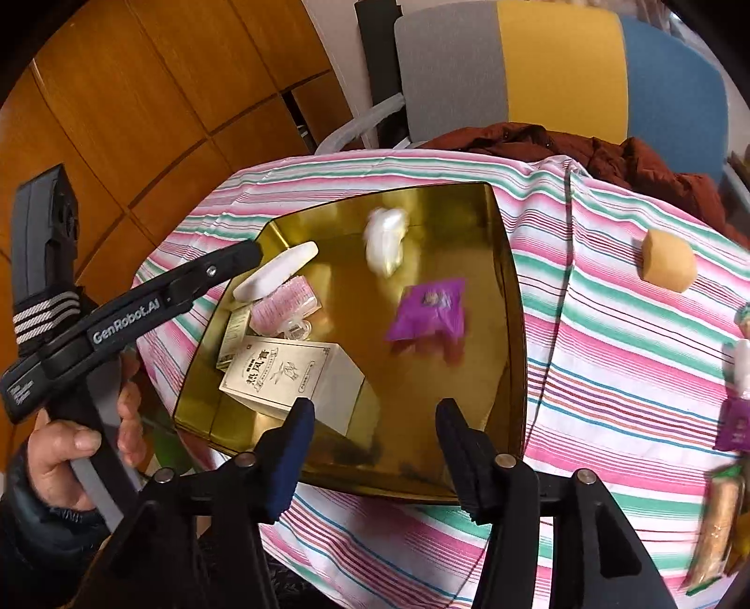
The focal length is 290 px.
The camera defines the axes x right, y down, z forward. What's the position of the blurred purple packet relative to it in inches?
(1.8, -0.6, 9.0)
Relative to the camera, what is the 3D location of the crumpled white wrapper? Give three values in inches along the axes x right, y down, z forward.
(0.5, -3.3, 10.4)
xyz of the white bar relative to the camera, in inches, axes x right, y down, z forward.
(-3.9, -2.2, 11.3)
